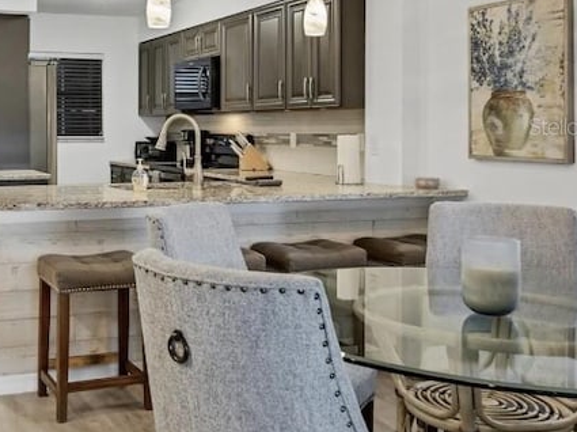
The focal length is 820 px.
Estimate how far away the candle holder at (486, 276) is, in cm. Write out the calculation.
Endpoints: (490, 236), (490, 315)
Actual span: about 20.0 cm
Span in the image = 315 - 236 = 79 px
Distance = focal length * actual span / span in the image = 820 * 20.0 / 79 = 207.6 cm
